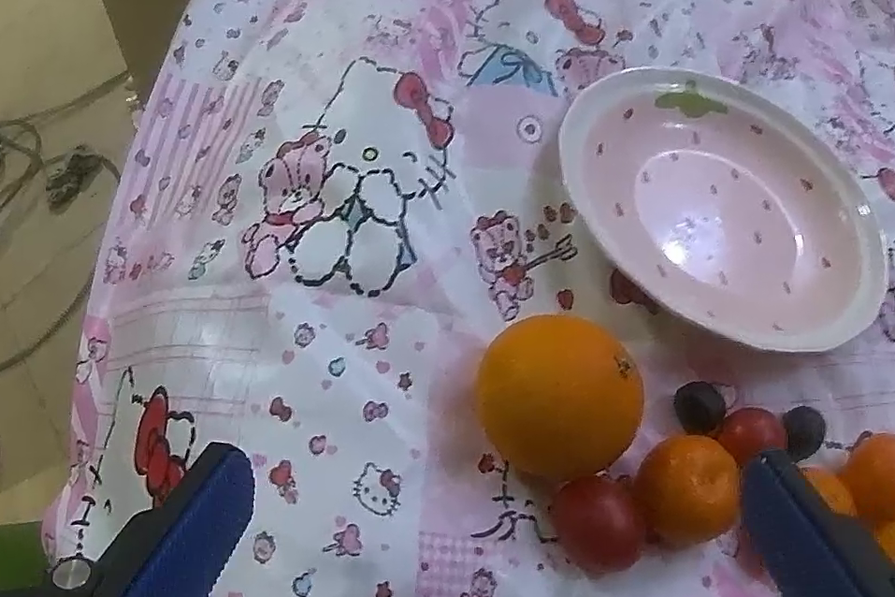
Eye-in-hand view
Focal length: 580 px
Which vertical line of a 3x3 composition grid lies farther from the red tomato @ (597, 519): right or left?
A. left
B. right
A
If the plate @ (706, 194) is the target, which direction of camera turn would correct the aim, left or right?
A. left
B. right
B
